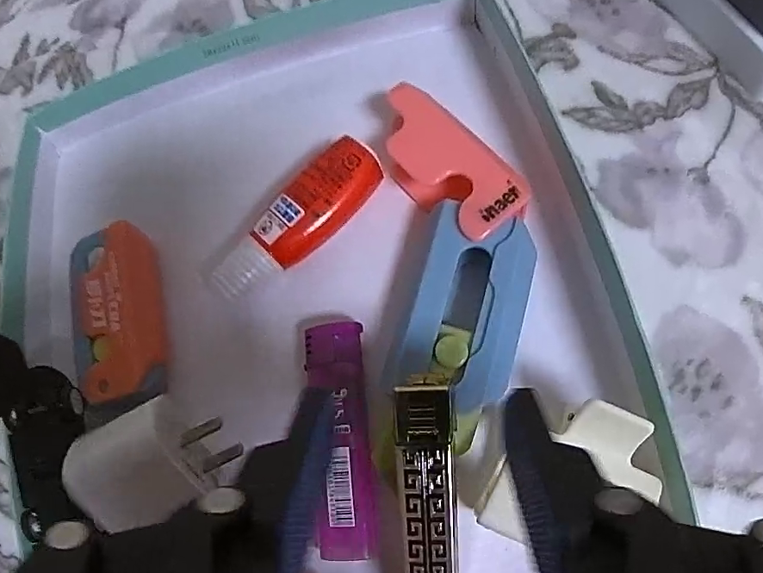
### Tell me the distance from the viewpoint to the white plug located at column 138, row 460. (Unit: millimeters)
Depth: 138 millimeters.

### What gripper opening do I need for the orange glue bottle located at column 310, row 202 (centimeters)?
Just about 2.3 centimeters.

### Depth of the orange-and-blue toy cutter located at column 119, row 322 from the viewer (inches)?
It's roughly 6.8 inches from the lens.

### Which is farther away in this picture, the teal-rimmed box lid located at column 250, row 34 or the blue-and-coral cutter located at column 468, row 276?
The teal-rimmed box lid, it's more distant.

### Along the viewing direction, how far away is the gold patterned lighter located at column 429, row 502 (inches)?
Close to 5.3 inches.

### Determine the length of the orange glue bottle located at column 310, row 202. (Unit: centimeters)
Probably 7.4 centimeters.

